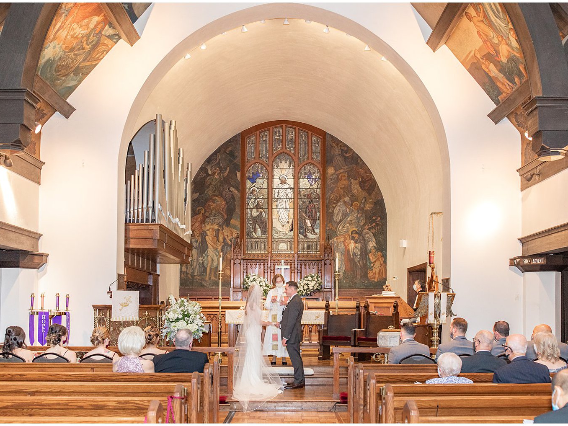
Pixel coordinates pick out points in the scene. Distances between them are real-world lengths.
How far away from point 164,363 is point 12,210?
3.86 m

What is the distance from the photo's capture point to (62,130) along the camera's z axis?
32.0 ft

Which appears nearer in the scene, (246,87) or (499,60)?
(499,60)

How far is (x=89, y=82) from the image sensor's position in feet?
31.9

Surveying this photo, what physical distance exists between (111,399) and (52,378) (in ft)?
3.66

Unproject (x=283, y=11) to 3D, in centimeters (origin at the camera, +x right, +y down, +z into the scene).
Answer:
(-1, -292, 963)

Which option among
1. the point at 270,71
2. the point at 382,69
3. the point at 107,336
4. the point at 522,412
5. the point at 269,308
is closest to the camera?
the point at 522,412

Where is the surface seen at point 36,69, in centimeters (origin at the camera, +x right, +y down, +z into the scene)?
(-230, -134, 617)

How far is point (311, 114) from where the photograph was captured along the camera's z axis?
58.3ft

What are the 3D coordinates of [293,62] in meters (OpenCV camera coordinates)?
(0.21, -3.32, 14.58)

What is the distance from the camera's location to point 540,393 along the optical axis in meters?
4.88

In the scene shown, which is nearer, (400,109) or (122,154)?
(122,154)

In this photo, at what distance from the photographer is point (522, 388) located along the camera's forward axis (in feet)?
15.9

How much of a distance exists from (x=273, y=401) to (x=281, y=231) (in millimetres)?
10358

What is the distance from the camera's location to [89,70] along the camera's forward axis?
966cm

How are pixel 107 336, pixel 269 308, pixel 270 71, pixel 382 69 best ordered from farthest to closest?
pixel 270 71, pixel 382 69, pixel 269 308, pixel 107 336

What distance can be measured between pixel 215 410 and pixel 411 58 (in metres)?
5.79

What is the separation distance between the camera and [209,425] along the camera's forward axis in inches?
175

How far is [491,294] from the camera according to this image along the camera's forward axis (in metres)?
9.79

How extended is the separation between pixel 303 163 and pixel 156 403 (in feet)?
50.5

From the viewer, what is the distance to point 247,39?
42.8 ft

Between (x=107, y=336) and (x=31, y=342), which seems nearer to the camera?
(x=107, y=336)

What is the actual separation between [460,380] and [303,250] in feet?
43.4
